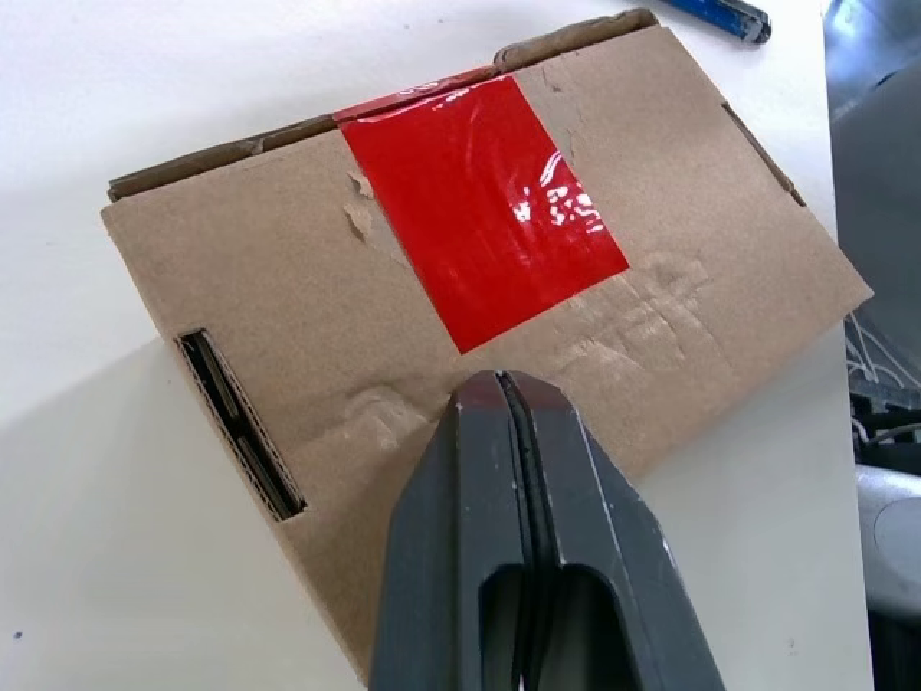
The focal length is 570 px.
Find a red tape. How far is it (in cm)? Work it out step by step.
Position in the image: (504, 236)
Endpoints: (432, 98), (544, 310)
Size in the image = sqrt((544 - 432)^2 + (310 - 98)^2) = 240 px
Actual size: about 4.8 cm
Depth = focal length * actual size / size in the image = 570 * 4.8 / 240 = 11.4 cm
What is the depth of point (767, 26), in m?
0.24
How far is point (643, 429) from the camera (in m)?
0.10
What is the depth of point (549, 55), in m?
0.13
